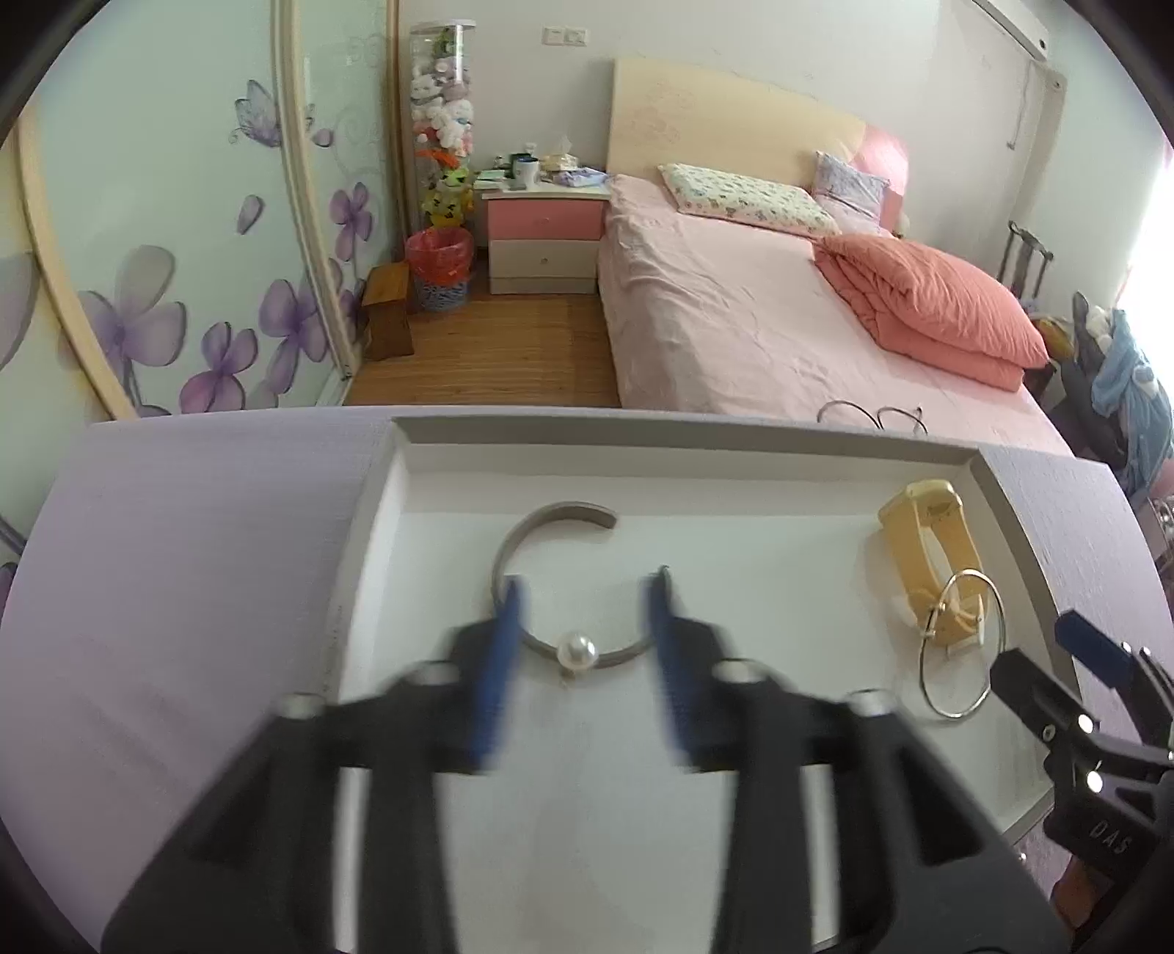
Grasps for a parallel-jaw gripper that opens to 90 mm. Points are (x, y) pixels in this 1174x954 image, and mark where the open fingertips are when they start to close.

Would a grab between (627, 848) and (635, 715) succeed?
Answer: No

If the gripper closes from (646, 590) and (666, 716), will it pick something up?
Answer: No

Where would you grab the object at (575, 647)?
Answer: [[578, 721], [585, 595]]

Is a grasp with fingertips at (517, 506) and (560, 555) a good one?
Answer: Yes

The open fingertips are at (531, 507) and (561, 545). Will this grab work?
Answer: Yes

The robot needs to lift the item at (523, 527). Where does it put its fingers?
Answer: [[519, 506], [555, 553]]

